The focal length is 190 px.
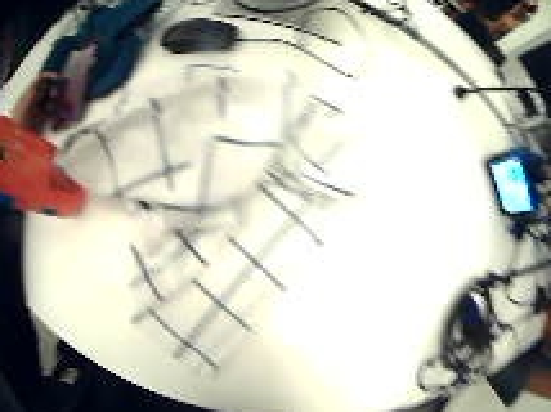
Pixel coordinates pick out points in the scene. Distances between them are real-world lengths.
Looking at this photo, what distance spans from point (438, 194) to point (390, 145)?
10.5 cm

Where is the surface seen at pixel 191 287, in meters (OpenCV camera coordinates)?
(-0.081, 0.075, 0.167)

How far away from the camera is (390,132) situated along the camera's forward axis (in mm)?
238

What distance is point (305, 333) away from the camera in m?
0.175

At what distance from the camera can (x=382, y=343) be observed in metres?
0.178

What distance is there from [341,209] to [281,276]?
9.5 cm

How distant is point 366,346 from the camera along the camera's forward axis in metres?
0.176

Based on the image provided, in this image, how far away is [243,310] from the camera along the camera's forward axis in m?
0.170

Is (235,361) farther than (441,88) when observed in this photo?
No

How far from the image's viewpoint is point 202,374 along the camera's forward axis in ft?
0.492

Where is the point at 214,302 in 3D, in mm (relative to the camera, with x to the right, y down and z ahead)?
(-59, 90, 166)

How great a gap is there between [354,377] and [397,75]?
46.7 cm

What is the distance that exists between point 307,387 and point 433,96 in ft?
1.704

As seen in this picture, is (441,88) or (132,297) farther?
(441,88)

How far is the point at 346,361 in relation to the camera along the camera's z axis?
0.170m

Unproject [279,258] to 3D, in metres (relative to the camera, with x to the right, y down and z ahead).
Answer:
(0.003, 0.051, 0.184)

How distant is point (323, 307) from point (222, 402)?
6.47 inches

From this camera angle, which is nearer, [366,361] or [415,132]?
[366,361]

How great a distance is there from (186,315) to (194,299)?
18 millimetres

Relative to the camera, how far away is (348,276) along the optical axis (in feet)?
0.627

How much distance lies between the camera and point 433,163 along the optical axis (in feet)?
0.788
